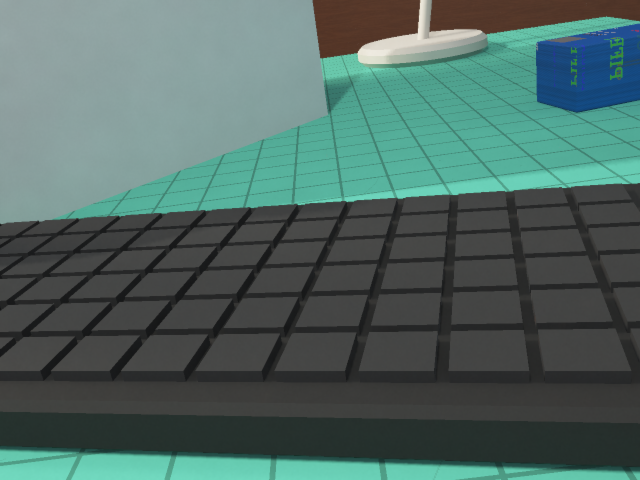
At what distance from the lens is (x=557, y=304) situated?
15.5 centimetres

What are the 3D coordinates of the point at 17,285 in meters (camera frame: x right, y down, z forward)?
(-0.098, 0.015, 0.214)

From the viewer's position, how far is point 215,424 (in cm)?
14.3

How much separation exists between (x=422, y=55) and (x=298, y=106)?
0.730 ft

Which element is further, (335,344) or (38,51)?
(38,51)

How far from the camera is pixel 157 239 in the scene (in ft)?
0.775

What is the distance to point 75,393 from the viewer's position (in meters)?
0.155

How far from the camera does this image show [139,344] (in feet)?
0.558

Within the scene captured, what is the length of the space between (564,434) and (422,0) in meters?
0.619

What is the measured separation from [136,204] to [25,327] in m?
0.162

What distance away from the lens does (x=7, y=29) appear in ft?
1.009

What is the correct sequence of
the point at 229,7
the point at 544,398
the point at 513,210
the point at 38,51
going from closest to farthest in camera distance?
the point at 544,398 → the point at 513,210 → the point at 38,51 → the point at 229,7

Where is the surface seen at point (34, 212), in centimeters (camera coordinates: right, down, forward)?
(-14.3, -1.4, 33.0)

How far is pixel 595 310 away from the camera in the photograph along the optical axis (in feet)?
0.494

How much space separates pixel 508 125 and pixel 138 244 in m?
0.238

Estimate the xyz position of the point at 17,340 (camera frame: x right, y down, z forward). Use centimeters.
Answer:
(-8.4, 2.8, 18.4)

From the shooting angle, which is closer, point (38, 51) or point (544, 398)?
point (544, 398)

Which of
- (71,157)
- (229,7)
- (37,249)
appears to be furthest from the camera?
(229,7)

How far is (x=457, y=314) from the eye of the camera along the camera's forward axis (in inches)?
6.21

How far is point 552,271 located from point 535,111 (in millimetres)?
259

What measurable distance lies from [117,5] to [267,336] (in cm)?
25.5

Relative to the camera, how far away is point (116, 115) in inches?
14.02

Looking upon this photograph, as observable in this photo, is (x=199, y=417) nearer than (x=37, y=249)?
Yes
